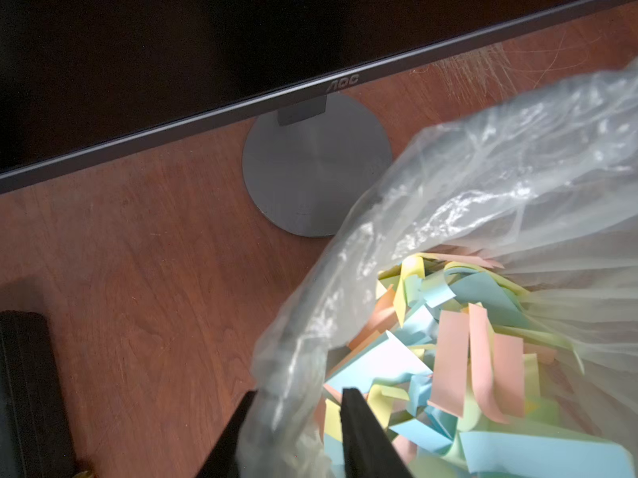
Fingers up or down in cam image for the blue note at pixel [524, 455]	down
the blue note at pixel [524, 455] left-right relation to gripper	right
fingers to the pink note at pixel [450, 365] forward along the approach axis	5.5 centimetres
remaining TCP advance to the blue note at pixel [524, 455]	2.5 centimetres
the pink note at pixel [450, 365] sideways correction	9.1 centimetres right
